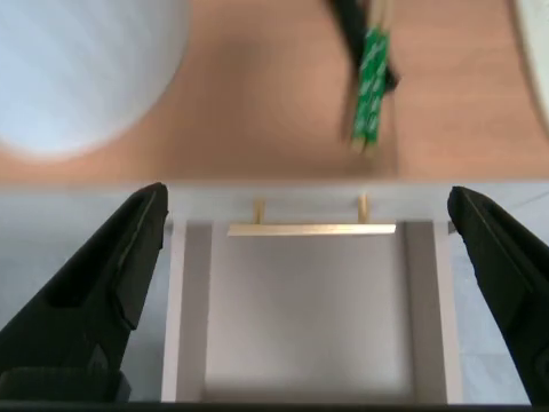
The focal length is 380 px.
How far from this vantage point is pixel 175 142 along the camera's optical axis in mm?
252

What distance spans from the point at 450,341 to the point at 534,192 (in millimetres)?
261

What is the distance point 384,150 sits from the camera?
22.9 cm

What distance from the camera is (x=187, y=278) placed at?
48.0 centimetres

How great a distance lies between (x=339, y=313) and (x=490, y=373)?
1.824 ft

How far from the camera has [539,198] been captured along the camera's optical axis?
9.93 inches

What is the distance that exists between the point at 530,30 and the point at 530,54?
0.017 metres

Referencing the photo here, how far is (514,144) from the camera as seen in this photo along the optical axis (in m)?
0.222

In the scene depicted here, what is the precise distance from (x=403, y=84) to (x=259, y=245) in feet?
1.315

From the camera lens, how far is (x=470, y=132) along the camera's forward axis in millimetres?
228

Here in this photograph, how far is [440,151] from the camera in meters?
0.226

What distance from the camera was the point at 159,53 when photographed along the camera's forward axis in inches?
8.24

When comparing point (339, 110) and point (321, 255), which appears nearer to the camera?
point (339, 110)

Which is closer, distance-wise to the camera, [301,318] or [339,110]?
[339,110]

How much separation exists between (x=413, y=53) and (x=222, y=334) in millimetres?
485

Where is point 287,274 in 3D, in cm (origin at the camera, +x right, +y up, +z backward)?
(2.0, -10.7, -59.1)

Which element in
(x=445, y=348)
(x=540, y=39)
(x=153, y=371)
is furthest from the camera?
(x=153, y=371)

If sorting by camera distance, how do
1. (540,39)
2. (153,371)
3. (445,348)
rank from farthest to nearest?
1. (153,371)
2. (445,348)
3. (540,39)

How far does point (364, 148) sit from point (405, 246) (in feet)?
1.279

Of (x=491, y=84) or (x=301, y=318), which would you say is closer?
(x=491, y=84)

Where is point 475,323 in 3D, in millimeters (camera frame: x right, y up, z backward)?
(481, -281, -887)

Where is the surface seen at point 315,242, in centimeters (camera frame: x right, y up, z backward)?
(6.4, -5.7, -59.3)

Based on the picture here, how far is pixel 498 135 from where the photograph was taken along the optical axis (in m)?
0.225
